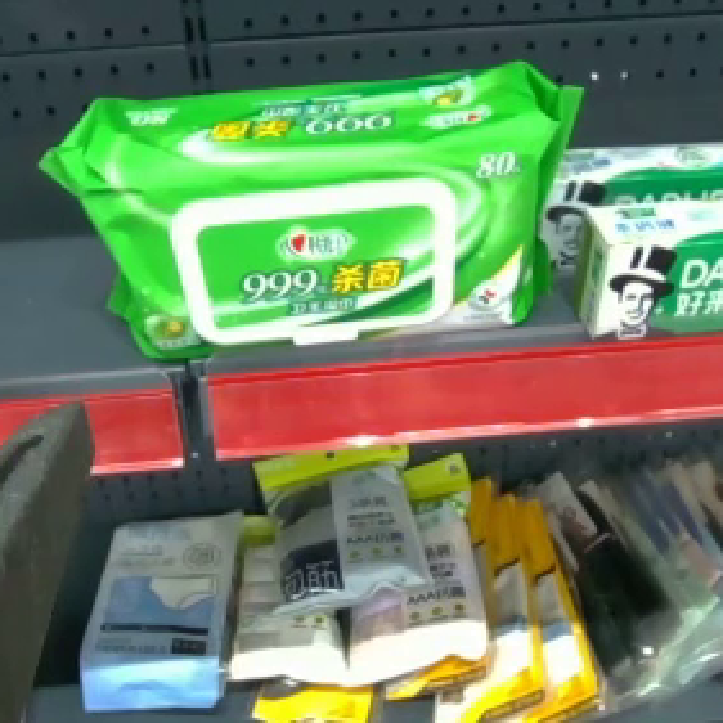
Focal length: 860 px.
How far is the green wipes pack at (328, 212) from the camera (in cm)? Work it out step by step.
Real size: about 17.9 cm
Edges: (102, 231), (543, 194)
Size in pixels = sqrt((543 - 102)^2 + (231 - 194)^2) = 443 px
Depth = focal length * real size / size in pixels = 860 * 17.9 / 443 = 34.7 cm
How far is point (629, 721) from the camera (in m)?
0.71
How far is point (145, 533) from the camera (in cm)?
80.3
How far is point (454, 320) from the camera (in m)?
0.39
